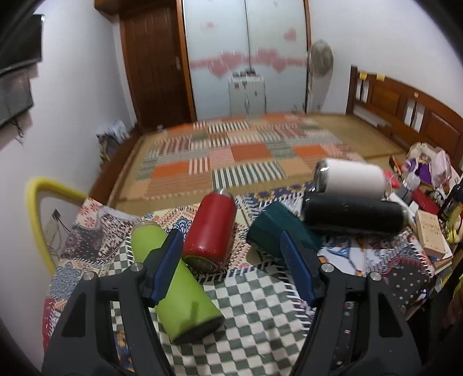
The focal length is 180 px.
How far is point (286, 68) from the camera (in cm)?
174.6
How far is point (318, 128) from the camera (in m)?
1.067
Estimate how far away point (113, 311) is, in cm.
18.8
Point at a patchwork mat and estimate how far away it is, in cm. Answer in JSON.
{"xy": [231, 156], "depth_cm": 82.8}
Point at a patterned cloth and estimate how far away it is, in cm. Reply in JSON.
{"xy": [260, 321], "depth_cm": 16.4}
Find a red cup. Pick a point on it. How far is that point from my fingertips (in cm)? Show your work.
Where the fingertips would meet: at (231, 232), depth ≈ 13.1 cm
Red cup: at (210, 231), depth ≈ 21.9 cm
Forward = object depth − fingertip depth = 21.9 − 13.1 = 8.8 cm
Right of the fingertips ≈ -2.7 cm
Down from the fingertips ≈ 2.3 cm
Straight-line distance = √(forward² + right² + down²) = √(8.8² + (-2.7)² + 2.3²) = 9.5 cm
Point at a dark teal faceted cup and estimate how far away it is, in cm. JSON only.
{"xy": [270, 233], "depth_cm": 20.1}
